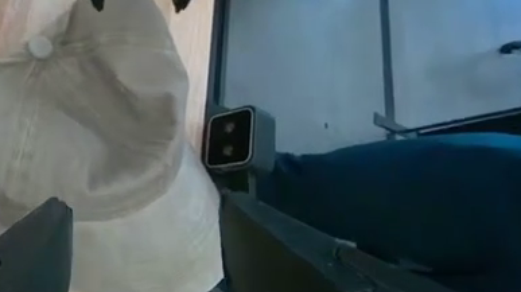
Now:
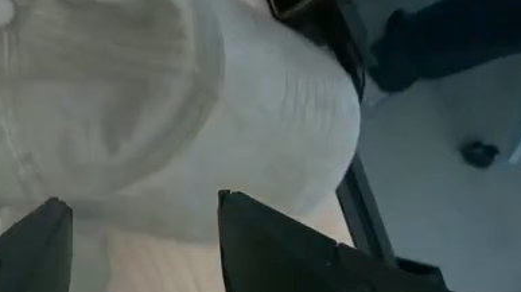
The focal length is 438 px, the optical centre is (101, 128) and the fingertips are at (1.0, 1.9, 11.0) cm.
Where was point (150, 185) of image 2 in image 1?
[97, 226]
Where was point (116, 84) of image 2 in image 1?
[105, 145]
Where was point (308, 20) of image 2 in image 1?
[224, 178]
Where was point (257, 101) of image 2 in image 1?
[187, 209]
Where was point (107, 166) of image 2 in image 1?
[82, 194]
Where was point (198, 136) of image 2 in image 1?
[142, 210]
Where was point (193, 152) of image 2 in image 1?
[132, 219]
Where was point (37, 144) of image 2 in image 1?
[42, 150]
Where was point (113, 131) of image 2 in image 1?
[96, 174]
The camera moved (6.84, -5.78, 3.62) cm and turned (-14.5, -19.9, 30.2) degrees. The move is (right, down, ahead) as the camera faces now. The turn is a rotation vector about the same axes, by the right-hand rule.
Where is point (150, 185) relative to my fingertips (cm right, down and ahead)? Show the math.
Match in image 1: (97, 226)
Lens distortion: small
Without the rotation = (97, 226) rotated by (14.5, 19.9, -30.2) degrees = (271, 67)
Shift in x = 271 - 150 = 121 px
Pixels from centre = 271 - 101 = 170 px
Depth = (focal length · move right - pixels from centre · move ahead) / shift = (438 · 6.84 - 170 · 3.62) / 121 = (2995.92 - 615.4) / 121 = 2380.52 / 121 = 19.7 cm
Right of the camera = (x - centre x) · depth / focal length = (150 - 101) · 19.7 / 438 = 2.2 cm
Down from the camera = (y - centre y) · depth / focal length = (185 - 128) · 19.7 / 438 = 2.6 cm
From the fingertips = (right, down, depth) - fingertips = (2.2, 2.6, 19.7) - (1.0, 1.9, 11.0) = (1.2, 0.7, 8.7) cm
Between the fingers? no
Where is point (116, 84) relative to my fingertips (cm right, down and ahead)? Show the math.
Match in image 1: (105, 145)
Lens distortion: small
Without the rotation = (105, 145) rotated by (14.5, 19.9, -30.2) degrees = (238, -13)
Shift in x = 238 - 116 = 122 px
Pixels from centre = 238 - 101 = 137 px
Depth = (focal length · move right - pixels from centre · move ahead) / shift = (438 · 6.84 - 137 · 3.62) / 122 = (2995.92 - 495.94) / 122 = 2499.98 / 122 = 20.5 cm
Right of the camera = (x - centre x) · depth / focal length = (116 - 101) · 20.5 / 438 = 0.7 cm
Down from the camera = (y - centre y) · depth / focal length = (84 - 128) · 20.5 / 438 = -2.1 cm
From the fingertips = (right, down, depth) - fingertips = (0.7, -2.1, 20.5) - (1.0, 1.9, 11.0) = (-0.3, -4.0, 9.5) cm
Between the fingers? no
